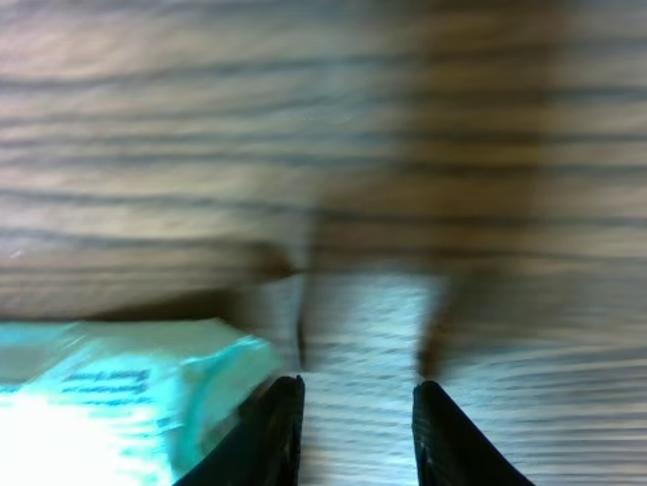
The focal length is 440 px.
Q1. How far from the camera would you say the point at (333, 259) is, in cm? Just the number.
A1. 8.9

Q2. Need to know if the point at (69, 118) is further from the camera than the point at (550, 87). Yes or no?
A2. yes

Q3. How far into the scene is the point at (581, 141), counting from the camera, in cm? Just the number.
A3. 6.9

